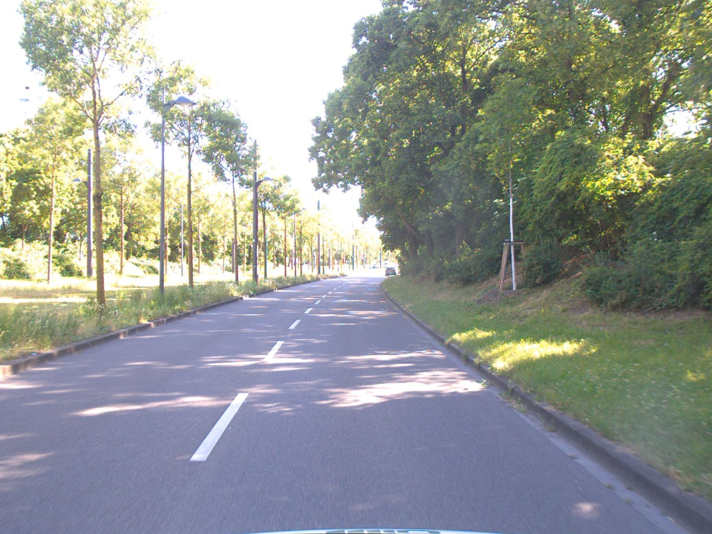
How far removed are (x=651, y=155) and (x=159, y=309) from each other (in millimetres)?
12736

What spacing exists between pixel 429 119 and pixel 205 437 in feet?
66.4

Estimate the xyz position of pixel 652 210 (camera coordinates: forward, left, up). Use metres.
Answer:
(15.62, -6.39, 1.17)

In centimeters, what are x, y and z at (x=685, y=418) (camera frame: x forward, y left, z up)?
(606, -276, -121)

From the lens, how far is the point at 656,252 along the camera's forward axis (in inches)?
572

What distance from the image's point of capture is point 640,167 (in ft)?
51.9

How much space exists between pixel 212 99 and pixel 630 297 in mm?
16970

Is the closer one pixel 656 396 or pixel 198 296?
pixel 656 396

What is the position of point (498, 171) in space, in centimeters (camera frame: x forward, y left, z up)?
(1933, -381, 245)

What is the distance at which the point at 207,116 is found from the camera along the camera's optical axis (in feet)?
81.5

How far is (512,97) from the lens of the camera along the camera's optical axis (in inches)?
760

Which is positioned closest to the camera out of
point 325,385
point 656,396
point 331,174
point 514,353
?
point 656,396

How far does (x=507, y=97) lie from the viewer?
1919 cm

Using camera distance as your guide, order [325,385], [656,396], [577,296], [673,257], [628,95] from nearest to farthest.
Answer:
[656,396] → [325,385] → [673,257] → [577,296] → [628,95]

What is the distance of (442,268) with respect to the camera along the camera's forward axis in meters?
32.3

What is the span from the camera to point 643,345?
35.3 ft

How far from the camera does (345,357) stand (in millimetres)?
12243

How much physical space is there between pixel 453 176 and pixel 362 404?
16208 mm

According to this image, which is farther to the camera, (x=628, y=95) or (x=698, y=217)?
(x=628, y=95)

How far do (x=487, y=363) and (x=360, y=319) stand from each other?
33.6 ft

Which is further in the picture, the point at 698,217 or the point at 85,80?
the point at 85,80

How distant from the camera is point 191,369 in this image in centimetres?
1050

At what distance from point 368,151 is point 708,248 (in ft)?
68.7
